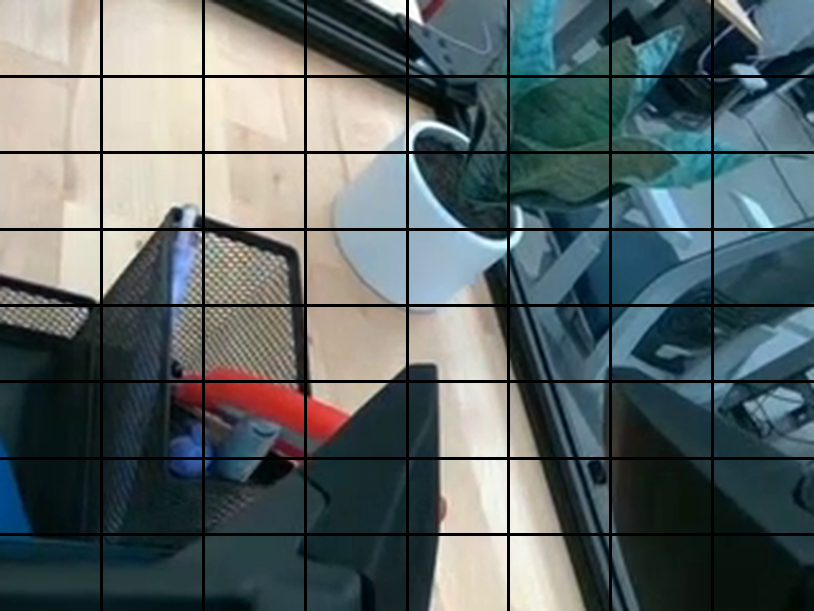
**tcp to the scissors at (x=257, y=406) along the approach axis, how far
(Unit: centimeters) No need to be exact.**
10

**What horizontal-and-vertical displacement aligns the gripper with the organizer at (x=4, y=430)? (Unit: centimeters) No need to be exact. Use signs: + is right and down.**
(-17, 11)

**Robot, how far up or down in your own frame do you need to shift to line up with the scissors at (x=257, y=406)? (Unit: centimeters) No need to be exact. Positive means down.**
6

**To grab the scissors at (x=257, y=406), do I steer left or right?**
left

